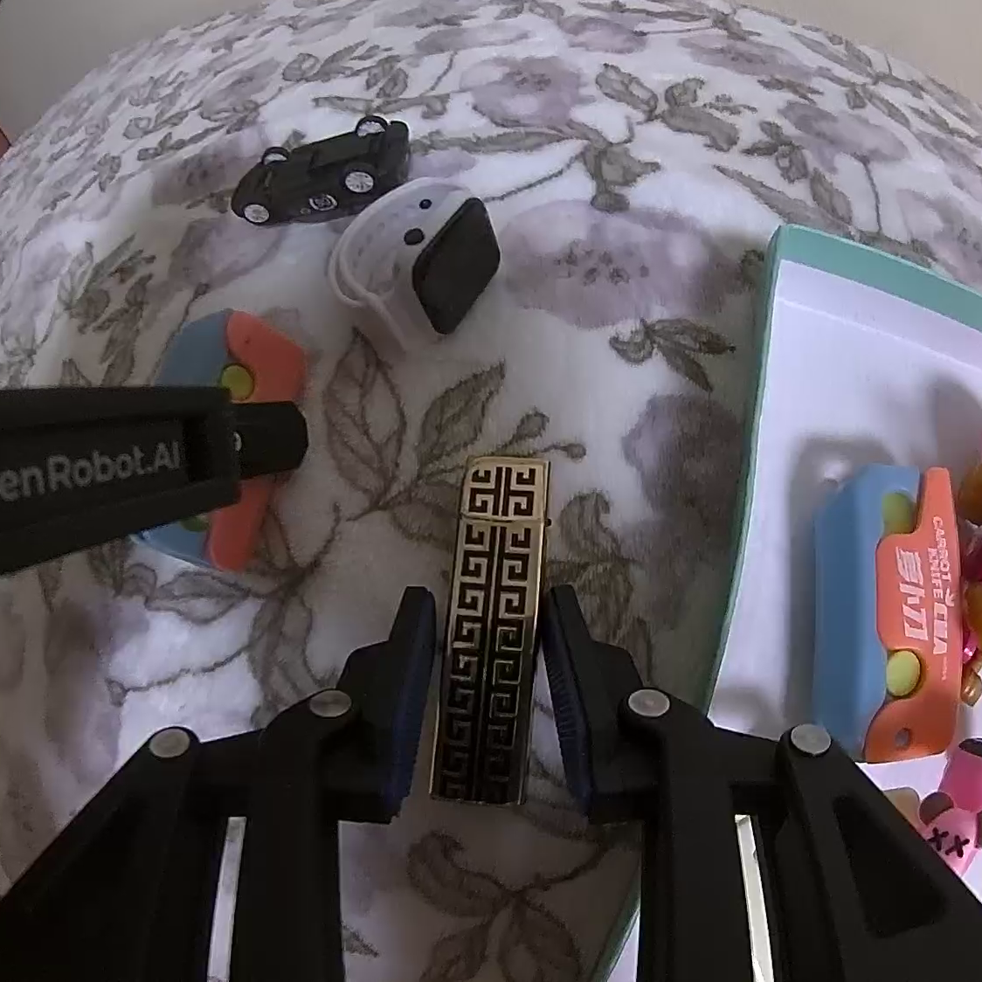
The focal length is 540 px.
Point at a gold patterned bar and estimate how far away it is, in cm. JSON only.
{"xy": [498, 562], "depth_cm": 11.4}
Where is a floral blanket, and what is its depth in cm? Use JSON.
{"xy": [639, 135], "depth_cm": 18.1}
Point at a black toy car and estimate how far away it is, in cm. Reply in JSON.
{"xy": [323, 179], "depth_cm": 16.5}
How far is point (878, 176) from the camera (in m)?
0.161
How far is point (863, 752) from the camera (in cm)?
7.9
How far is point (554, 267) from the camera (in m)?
0.161
